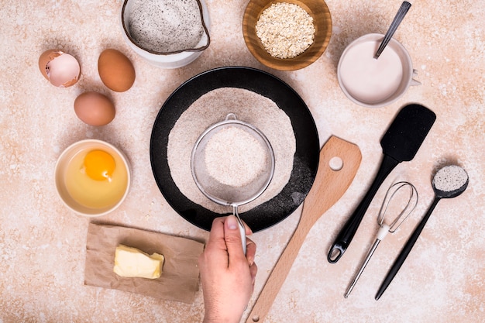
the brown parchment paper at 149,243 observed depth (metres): 0.72
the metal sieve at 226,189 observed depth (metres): 0.68
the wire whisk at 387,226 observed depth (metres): 0.71
